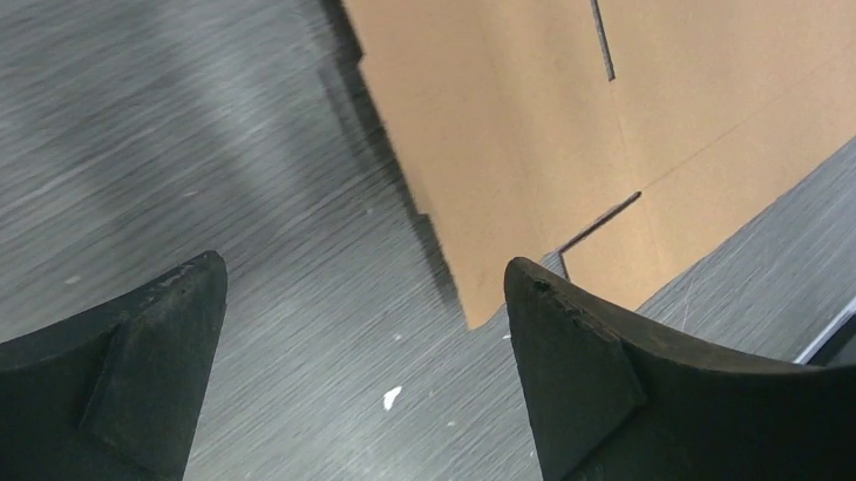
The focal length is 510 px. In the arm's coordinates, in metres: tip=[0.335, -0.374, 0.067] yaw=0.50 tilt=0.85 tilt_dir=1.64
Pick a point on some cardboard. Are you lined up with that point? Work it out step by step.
Cardboard: pixel (531, 140)
Where the gripper would land if lowered vertically: (314, 238)
Offset right in the picture ≈ 0.100 m
Offset up in the picture ≈ 0.037 m
Picture right, in the arm's axes = (cos(yaw), sin(yaw)) = (cos(0.50), sin(0.50)) = (0.878, 0.479)
Picture up, in the arm's axes = (-sin(yaw), cos(yaw)) = (-0.479, 0.878)
Move = offset right × picture right + offset up × picture up = 0.100 × (0.878, 0.479) + 0.037 × (-0.479, 0.878) = (0.070, 0.080) m
Goal = tip + move = (0.335, -0.374) + (0.070, 0.080) = (0.405, -0.294) m
Length of the move = √(0.070² + 0.080²) = 0.106 m
Lined up (within 0.02 m)? 0.106 ≥ 0.02, so no
